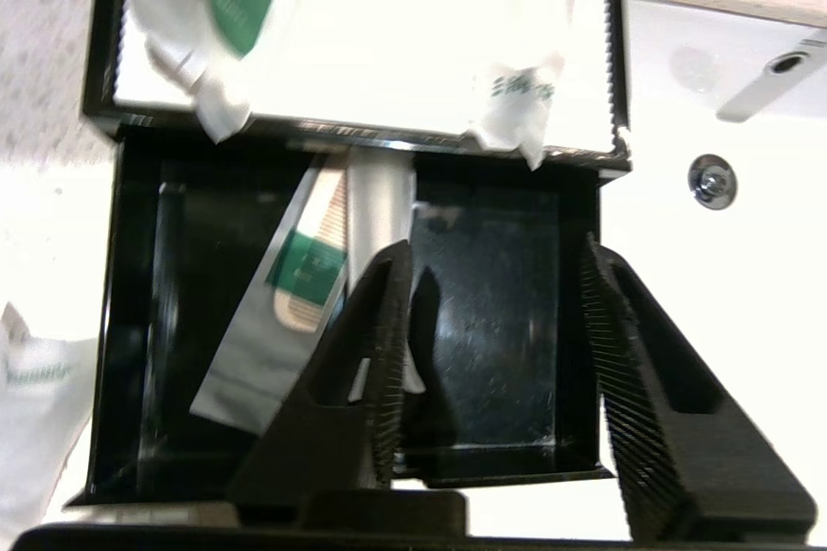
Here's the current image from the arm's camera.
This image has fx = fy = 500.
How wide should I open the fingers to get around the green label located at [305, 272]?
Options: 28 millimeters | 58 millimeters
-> 28 millimeters
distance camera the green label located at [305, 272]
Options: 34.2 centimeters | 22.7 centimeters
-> 22.7 centimeters
